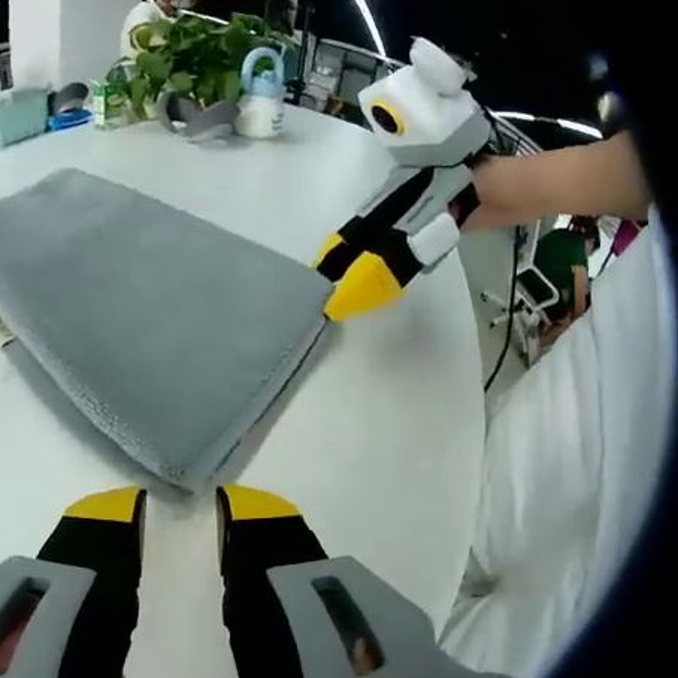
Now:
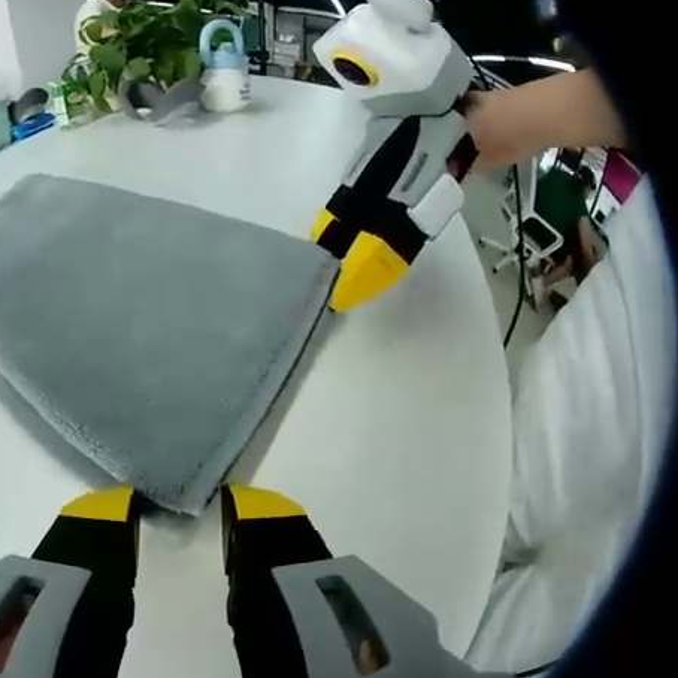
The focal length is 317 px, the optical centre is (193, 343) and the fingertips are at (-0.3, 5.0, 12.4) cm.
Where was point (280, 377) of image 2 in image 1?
[282, 382]
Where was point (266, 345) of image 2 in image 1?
[269, 357]
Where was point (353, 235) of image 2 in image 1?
[356, 254]
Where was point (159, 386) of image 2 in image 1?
[169, 379]
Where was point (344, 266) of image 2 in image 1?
[342, 281]
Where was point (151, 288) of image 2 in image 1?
[174, 292]
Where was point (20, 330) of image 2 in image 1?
[46, 313]
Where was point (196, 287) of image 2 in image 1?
[214, 296]
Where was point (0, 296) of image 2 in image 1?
[29, 278]
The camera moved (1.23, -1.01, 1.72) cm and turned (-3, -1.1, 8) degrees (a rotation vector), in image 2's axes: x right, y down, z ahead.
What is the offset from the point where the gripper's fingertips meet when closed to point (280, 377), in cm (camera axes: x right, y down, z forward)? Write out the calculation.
Match in image 1: (282, 382)
Lens distortion: small
With the camera's turn undone = (282, 382) rotated by (3, 1.1, -8) degrees = (292, 352)
Disparity in y = 352 − 377 = -25 px
Pixels from centre = 352 − 343 = 9 px
Depth = (focal length × move down − pixels from centre × move ahead) ÷ disparity = (317 × (-1.01) − 9 × 1.72) ÷ (-25) = (-320.17 − 15.48) ÷ (-25) = -335.65 ÷ (-25) = 13.4 cm
Right of the camera = (x − centre x) × depth ÷ focal length = (280 − 193) × 13.4 ÷ 317 = 3.7 cm
Down from the camera = (y − centre y) × depth ÷ focal length = (377 − 343) × 13.4 ÷ 317 = 1.4 cm
From the fingertips = (right, down, depth) − fingertips = (3.7, 1.4, 13.4) − (-0.3, 5.0, 12.4) = (4.0, -3.6, 1.0) cm
Between the fingers? no
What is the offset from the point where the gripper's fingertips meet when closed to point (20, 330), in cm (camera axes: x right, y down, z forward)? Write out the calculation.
Match in image 1: (46, 313)
Lens distortion: too large to triangulate
Depth ≈ 16.0 cm
Right of the camera ≈ -9.8 cm
Down from the camera ≈ -0.7 cm
From the fingertips = (right, down, depth) − fingertips = (-9.8, -0.7, 16.0) − (-0.3, 5.0, 12.4) = (-9.5, -5.7, 3.6) cm
Between the fingers? no
